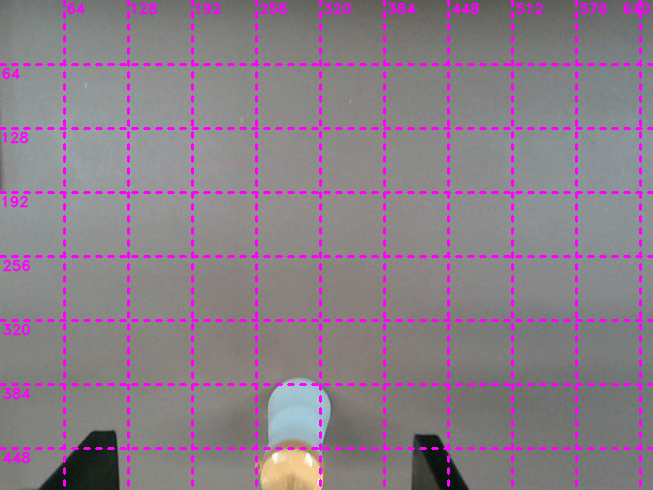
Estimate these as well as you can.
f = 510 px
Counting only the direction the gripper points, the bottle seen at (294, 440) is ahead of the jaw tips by 26 cm.
